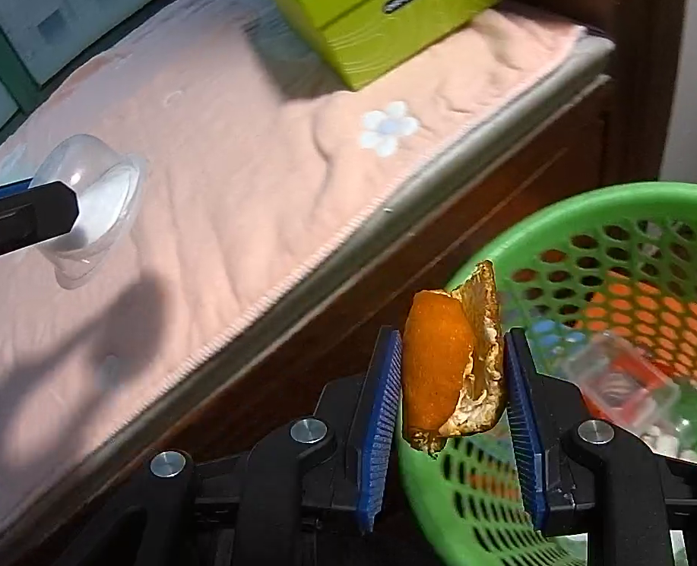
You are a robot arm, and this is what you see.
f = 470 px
1. What distance separates point [566, 132] from point [378, 374]? Answer in cm. Format: JSON
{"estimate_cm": 28}
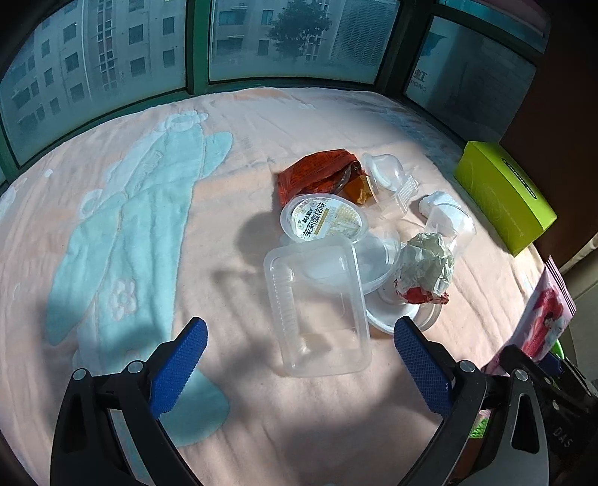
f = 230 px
2. What distance separates point [225, 196] from point [159, 126]? Answer in cm. Format: JSON
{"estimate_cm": 26}
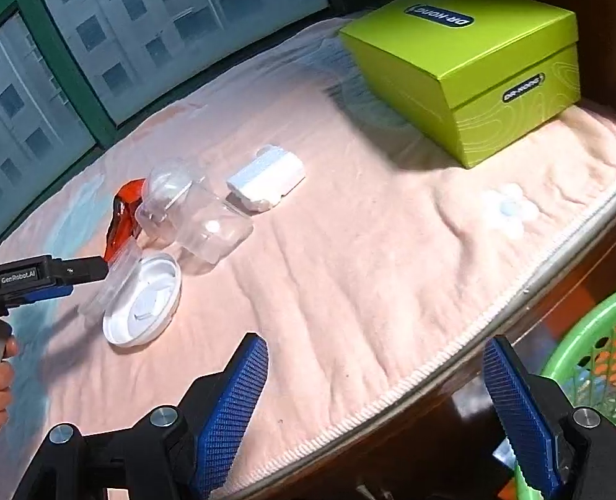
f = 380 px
3. What distance separates point [358, 499] from point [615, 229]? Answer in cm. Format: JSON
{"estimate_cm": 34}
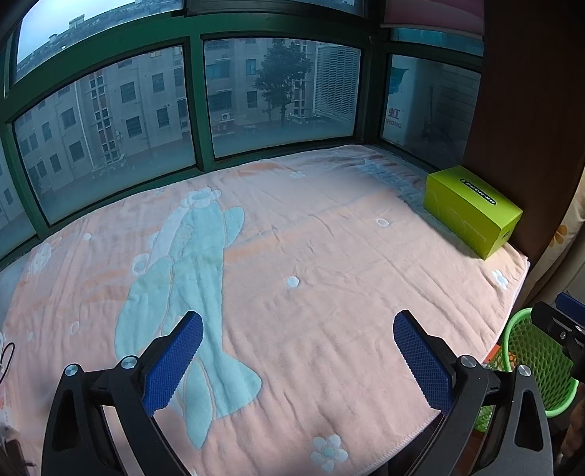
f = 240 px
4. What distance separates point [332, 415] from point [341, 204]? Answer in cm. Format: JSON
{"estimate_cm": 41}
